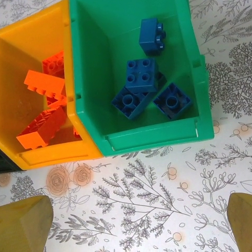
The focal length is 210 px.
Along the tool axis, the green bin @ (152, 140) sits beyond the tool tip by 114 mm.
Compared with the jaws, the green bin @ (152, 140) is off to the right.
